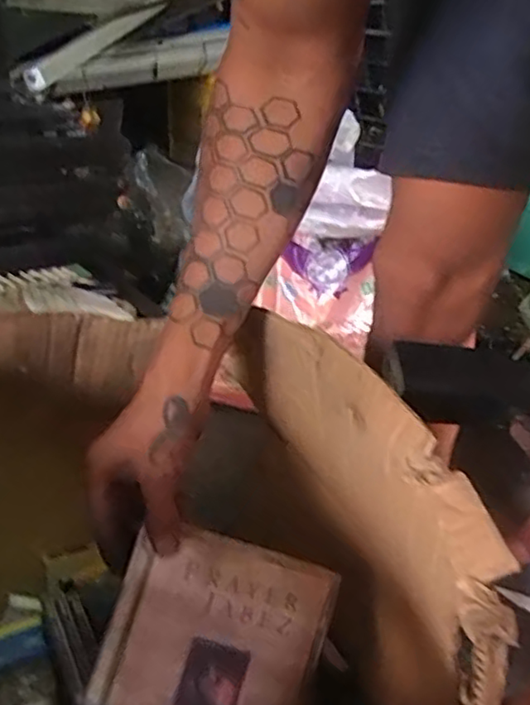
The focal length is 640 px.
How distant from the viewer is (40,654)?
0.54 m

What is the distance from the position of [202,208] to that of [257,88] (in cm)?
7.8

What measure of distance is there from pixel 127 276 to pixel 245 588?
2.781ft

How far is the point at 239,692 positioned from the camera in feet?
1.38

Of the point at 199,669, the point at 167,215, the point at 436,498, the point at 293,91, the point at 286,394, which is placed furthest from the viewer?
the point at 167,215

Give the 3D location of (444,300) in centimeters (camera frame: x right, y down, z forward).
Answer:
(13.1, -3.8, 46.6)

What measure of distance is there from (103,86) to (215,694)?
1567 millimetres

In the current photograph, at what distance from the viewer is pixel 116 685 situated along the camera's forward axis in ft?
1.36

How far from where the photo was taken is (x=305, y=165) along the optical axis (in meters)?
0.40

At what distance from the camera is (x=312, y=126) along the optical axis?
1.294ft

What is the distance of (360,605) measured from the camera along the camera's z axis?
51.5cm

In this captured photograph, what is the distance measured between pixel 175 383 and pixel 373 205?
0.56 metres

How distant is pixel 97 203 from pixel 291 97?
60.9cm

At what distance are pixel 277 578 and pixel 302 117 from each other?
301mm

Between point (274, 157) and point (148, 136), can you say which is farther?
point (148, 136)

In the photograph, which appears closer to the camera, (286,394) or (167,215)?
(286,394)

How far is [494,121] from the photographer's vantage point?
434 millimetres

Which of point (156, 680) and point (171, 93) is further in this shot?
point (171, 93)

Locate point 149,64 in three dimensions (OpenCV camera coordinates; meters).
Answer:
(-0.310, -0.772, 1.734)

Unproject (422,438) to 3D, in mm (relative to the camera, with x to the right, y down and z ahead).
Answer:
(86, 47, 346)

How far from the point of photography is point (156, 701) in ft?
1.35

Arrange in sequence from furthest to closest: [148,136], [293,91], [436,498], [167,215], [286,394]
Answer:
[148,136] → [167,215] → [286,394] → [293,91] → [436,498]

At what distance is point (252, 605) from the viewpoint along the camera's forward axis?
43.0 cm
